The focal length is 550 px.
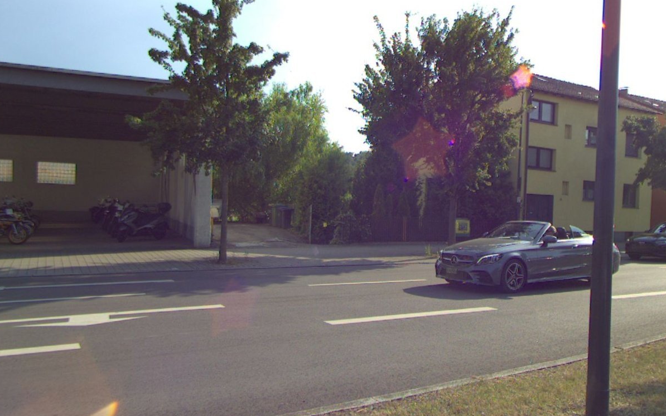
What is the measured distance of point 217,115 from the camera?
14.8m

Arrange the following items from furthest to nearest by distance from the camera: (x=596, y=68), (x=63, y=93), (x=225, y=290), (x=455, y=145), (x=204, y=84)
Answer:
(x=63, y=93), (x=455, y=145), (x=204, y=84), (x=225, y=290), (x=596, y=68)

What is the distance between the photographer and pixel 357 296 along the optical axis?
365 inches

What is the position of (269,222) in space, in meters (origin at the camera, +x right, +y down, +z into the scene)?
(-3.01, 0.66, 26.36)

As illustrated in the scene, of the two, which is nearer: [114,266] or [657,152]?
[114,266]

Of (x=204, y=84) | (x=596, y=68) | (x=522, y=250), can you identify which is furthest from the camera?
(x=204, y=84)

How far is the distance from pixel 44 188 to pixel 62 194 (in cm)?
98

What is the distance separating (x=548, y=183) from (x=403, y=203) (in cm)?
850

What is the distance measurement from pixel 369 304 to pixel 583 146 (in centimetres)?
2370

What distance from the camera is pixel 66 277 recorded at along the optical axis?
11.3m

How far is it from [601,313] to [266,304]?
16.5 feet

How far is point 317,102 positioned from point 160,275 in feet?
66.7

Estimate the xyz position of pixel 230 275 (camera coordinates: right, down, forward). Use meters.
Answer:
(-2.17, 1.39, 11.80)

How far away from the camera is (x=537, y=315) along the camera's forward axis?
306 inches

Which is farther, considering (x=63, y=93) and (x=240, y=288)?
(x=63, y=93)

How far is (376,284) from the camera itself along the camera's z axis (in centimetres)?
1089

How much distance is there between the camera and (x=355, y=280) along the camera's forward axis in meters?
11.4

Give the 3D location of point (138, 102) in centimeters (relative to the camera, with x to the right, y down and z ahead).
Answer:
(-739, -387, 2130)

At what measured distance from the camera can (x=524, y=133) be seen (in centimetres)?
2583

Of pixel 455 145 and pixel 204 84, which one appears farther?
pixel 455 145

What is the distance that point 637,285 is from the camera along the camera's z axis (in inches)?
439

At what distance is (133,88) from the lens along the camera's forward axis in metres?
17.4

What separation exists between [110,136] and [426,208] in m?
21.2
